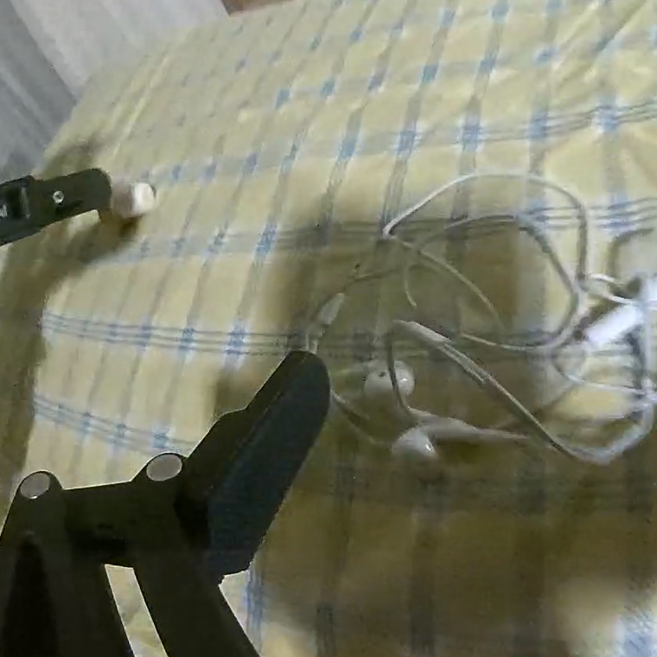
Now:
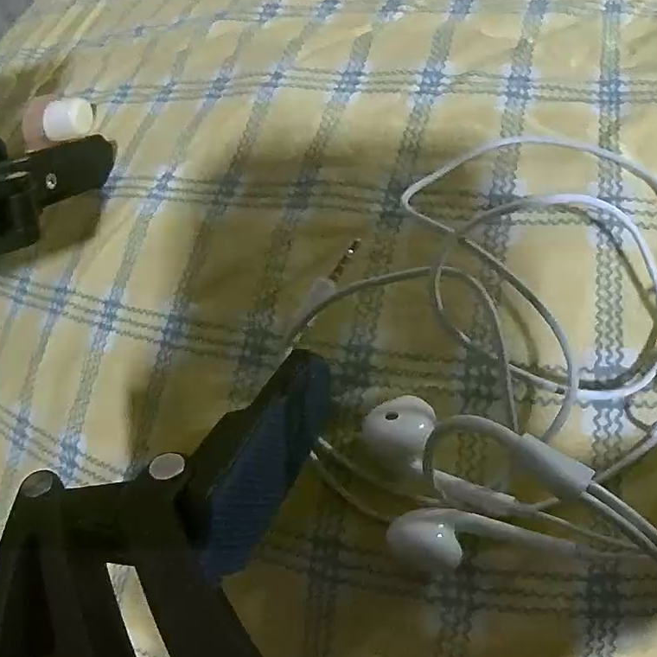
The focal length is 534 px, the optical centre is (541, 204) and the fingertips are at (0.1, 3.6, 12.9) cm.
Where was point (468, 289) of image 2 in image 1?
[436, 287]
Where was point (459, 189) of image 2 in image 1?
[429, 217]
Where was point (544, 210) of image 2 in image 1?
[486, 225]
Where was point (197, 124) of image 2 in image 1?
[238, 193]
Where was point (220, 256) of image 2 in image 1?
[266, 286]
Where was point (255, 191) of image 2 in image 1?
[287, 237]
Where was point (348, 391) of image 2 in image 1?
[357, 364]
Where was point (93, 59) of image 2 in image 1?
[146, 148]
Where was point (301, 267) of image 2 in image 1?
[322, 287]
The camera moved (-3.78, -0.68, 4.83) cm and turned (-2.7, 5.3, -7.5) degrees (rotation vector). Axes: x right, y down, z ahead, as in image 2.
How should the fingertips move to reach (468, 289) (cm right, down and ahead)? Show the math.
In image 1: (436, 287)
Lens distortion: small
With the camera's turn undone = (436, 287) rotated by (2.7, -5.3, 7.5) degrees = (376, 245)
Parallax in x = 376 - 468 = -92 px
Pixels from centre = 376 - 541 = -165 px
Depth = (focal length * move right - pixels from centre * move ahead) / parallax = (534 * (-3.78) - (-165) * 4.83) / (-92) = (-2018.52 - (-796.95)) / (-92) = -1221.57 / (-92) = 13.3 cm
Right of the camera = (x - centre x) * depth / focal length = (468 - 541) * 13.3 / 534 = -1.8 cm
Down from the camera = (y - centre y) * depth / focal length = (289 - 204) * 13.3 / 534 = 2.1 cm
Offset = (right, down, depth) - fingertips = (-1.8, 2.1, 13.3) - (0.1, 3.6, 12.9) = (-1.9, -1.5, 0.4) cm
Between the fingers? maybe
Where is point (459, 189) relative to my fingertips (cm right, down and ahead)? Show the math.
In image 1: (429, 217)
Lens distortion: small
With the camera's turn undone = (429, 217) rotated by (2.7, -5.3, 7.5) degrees = (377, 174)
Parallax in x = 377 - 459 = -82 px
Pixels from centre = 377 - 541 = -164 px
Depth = (focal length * move right - pixels from centre * move ahead) / parallax = (534 * (-3.78) - (-164) * 4.83) / (-82) = (-2018.52 - (-792.12)) / (-82) = -1226.4 / (-82) = 15.0 cm
Right of the camera = (x - centre x) * depth / focal length = (459 - 541) * 15.0 / 534 = -2.3 cm
Down from the camera = (y - centre y) * depth / focal length = (189 - 204) * 15.0 / 534 = -0.4 cm
Offset = (right, down, depth) - fingertips = (-2.3, -0.4, 15.0) - (0.1, 3.6, 12.9) = (-2.4, -4.0, 2.1) cm
Between the fingers? no
